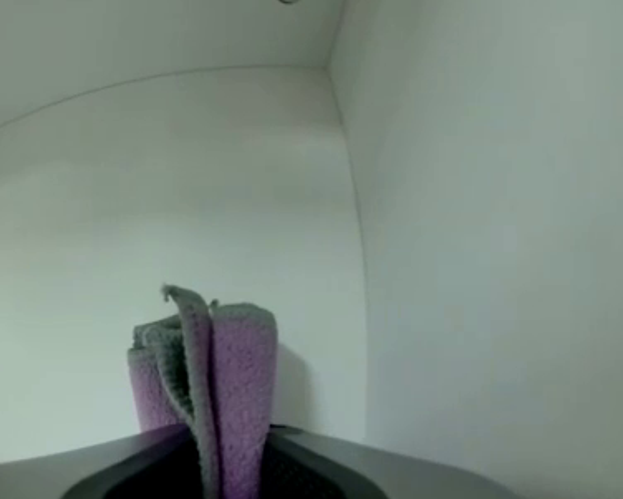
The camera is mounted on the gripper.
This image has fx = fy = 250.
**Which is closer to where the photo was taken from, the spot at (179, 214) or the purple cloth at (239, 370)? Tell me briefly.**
The purple cloth at (239, 370), by the look of it.

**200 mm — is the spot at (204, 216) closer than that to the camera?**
Yes.

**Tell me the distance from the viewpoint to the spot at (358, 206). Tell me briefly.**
Depth: 158 mm.

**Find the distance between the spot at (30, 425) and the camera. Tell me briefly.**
It's about 67 mm away.

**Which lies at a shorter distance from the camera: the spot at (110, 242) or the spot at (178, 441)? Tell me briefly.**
The closer one is the spot at (178, 441).

